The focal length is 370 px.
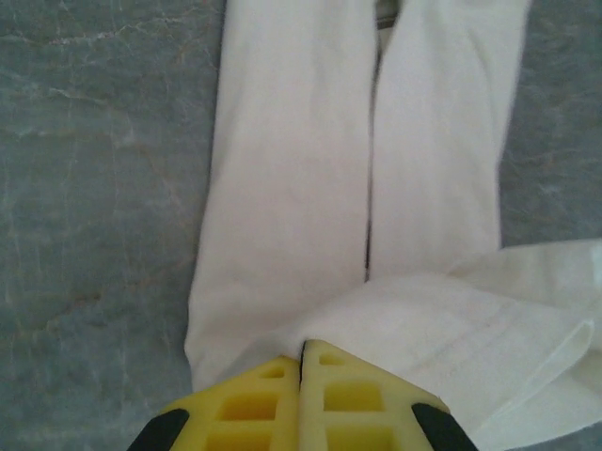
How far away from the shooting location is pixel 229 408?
6.8cm

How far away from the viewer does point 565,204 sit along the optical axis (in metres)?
0.343

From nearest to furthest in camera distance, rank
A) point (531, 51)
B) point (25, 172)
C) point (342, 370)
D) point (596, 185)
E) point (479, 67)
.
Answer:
point (342, 370) < point (25, 172) < point (479, 67) < point (531, 51) < point (596, 185)

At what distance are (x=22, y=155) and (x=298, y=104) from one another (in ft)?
0.486

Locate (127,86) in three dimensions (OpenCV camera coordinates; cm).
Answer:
(-8.7, -7.2, 18.9)

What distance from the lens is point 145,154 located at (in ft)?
0.631

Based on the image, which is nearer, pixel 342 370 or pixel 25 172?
pixel 342 370

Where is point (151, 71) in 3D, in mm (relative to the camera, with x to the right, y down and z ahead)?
(-76, -82, 194)

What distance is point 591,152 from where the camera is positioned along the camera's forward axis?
36.1 centimetres

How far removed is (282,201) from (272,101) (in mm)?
60

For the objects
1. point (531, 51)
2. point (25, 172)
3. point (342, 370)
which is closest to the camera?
point (342, 370)

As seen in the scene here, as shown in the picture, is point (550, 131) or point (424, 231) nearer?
point (424, 231)

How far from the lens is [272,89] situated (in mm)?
222

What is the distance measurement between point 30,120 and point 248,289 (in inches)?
5.39

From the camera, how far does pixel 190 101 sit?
202mm

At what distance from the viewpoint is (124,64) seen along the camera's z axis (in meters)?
0.189

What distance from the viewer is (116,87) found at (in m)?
0.187

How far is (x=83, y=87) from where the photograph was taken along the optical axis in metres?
0.181

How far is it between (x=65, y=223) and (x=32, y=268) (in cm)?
2.5

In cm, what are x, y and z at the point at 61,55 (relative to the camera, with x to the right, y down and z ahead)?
(-11.4, -8.3, 17.7)

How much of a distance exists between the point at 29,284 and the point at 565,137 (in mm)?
430

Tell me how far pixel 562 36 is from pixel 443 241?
0.245 meters

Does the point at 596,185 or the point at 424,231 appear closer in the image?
the point at 424,231
